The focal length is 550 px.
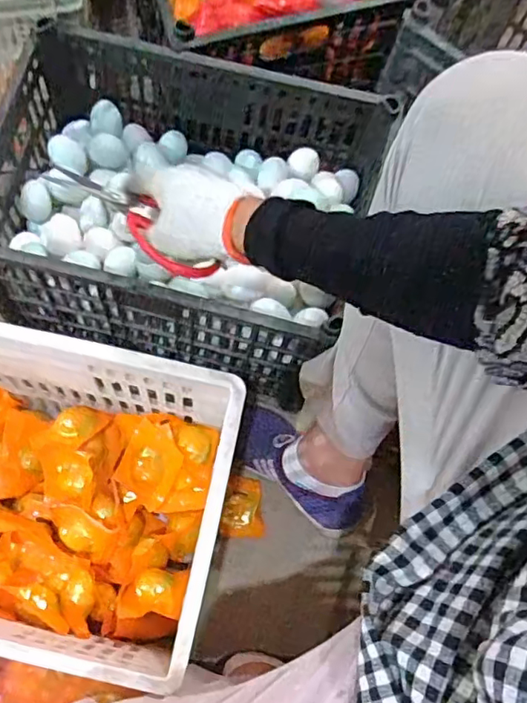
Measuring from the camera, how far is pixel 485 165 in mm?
452

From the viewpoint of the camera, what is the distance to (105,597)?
601mm

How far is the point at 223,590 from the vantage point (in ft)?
2.271

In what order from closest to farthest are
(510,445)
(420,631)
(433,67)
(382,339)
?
1. (420,631)
2. (510,445)
3. (382,339)
4. (433,67)

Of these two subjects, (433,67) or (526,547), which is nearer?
(526,547)

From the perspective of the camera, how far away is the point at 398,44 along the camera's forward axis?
0.800 metres

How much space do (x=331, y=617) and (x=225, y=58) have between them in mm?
687

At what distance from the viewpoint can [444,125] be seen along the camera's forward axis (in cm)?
45.6

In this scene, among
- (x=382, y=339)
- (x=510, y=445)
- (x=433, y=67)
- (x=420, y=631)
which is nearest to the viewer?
(x=420, y=631)

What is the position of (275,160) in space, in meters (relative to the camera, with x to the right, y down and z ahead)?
(0.002, -0.219, 0.788)

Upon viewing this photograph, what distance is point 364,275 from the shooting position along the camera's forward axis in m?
0.438

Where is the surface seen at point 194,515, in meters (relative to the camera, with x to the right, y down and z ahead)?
(-0.088, 0.211, 0.644)

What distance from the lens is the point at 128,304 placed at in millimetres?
662

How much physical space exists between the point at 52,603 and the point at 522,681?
1.646 ft

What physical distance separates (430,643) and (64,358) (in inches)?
16.61

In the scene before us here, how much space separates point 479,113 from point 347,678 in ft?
1.335

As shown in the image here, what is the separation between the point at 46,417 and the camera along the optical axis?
0.720 meters

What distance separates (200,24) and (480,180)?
0.525 meters

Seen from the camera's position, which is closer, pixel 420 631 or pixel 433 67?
pixel 420 631

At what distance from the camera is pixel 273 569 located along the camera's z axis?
71.6cm

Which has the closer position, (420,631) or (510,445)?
(420,631)

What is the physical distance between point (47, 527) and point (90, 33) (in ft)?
1.925

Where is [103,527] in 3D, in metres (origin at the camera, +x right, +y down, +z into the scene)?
(-0.191, 0.214, 0.597)
